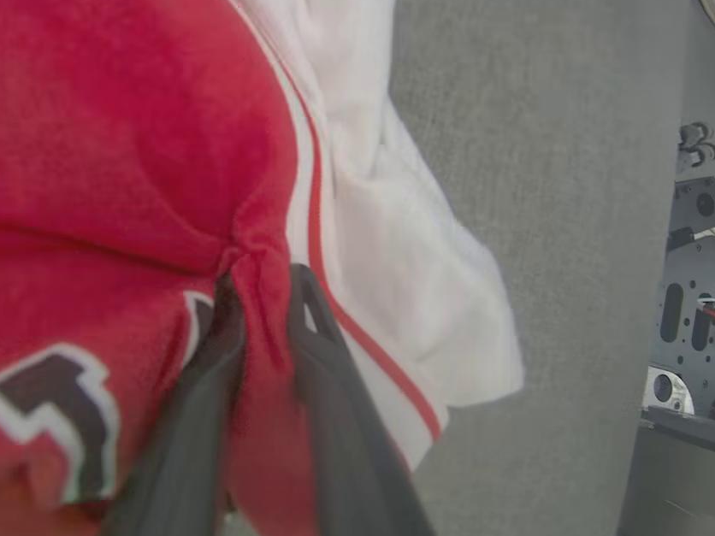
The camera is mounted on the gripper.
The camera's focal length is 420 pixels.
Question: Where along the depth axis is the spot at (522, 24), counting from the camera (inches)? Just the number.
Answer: 5.7

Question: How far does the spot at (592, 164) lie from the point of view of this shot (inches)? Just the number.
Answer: 6.4

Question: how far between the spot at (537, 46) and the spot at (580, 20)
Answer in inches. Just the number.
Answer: 1.0

